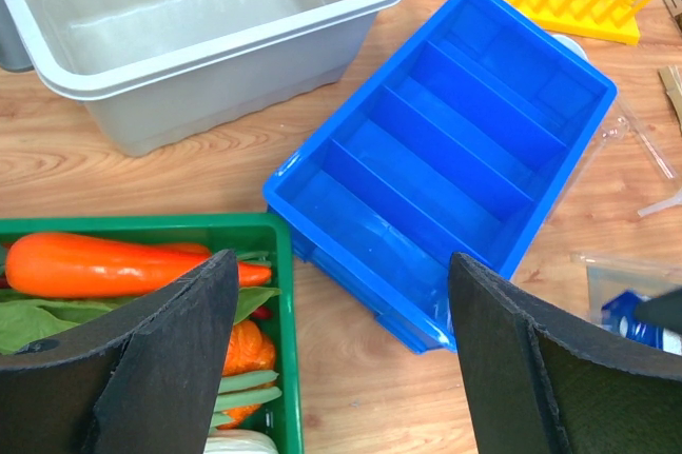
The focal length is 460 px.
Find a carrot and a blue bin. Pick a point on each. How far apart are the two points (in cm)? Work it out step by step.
Carrot: at (63, 264), depth ≈ 30.2 cm
Blue bin: at (426, 177), depth ≈ 47.8 cm
Difference across the image ≈ 28.1 cm
Depth difference = 47.8 - 30.2 = 17.6 cm
Distance = √(difference across the image² + depth difference²) = √(28.1² + 17.6²) = 33.2 cm
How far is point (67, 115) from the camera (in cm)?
42.4
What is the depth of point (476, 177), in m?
0.449
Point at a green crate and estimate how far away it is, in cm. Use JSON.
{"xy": [240, 232], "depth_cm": 37.0}
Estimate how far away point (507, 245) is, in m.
0.400
